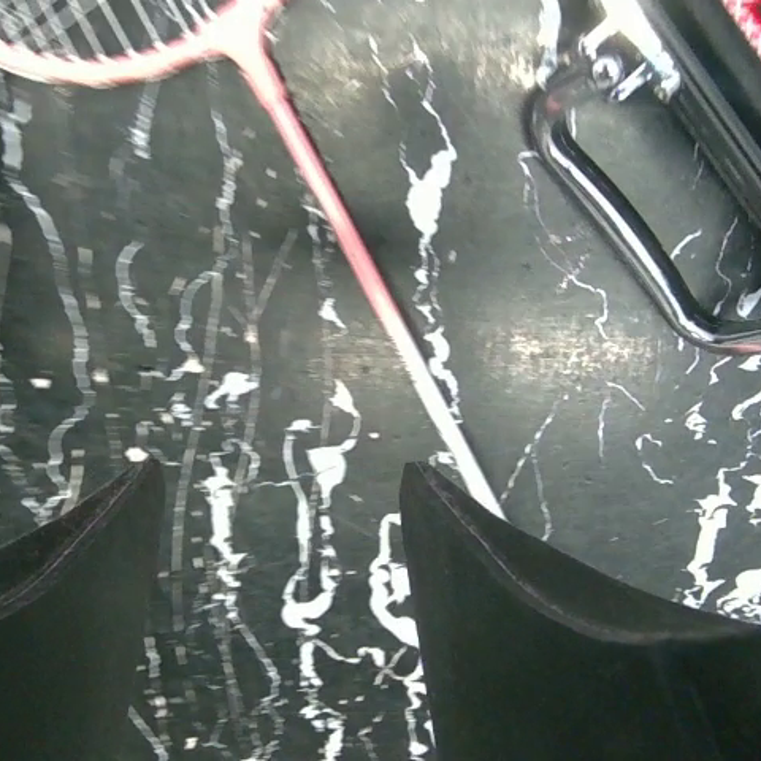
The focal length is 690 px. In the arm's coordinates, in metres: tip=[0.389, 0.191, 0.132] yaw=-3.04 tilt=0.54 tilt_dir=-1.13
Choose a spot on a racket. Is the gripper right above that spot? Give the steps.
Racket: pixel (92, 43)
Going straight down, the gripper lands at: (342, 338)
Gap right in the picture ≈ -0.086 m
Gap up in the picture ≈ 0.098 m
Picture right, in the arm's axes = (cos(yaw), sin(yaw)) = (cos(-3.04), sin(-3.04)) = (-0.995, -0.101)
Picture up, in the arm's axes = (-sin(yaw), cos(yaw)) = (0.101, -0.995)
Move = gap right × picture right + gap up × picture up = -0.086 × (-0.995, -0.101) + 0.098 × (0.101, -0.995) = (0.095, -0.089) m
Target = tip + move = (0.389, 0.191) + (0.095, -0.089) = (0.484, 0.102) m
Distance to move = √(0.095² + (-0.089)²) = 0.130 m
Lined up (within 0.02 m)? 0.130 ≥ 0.02, so no
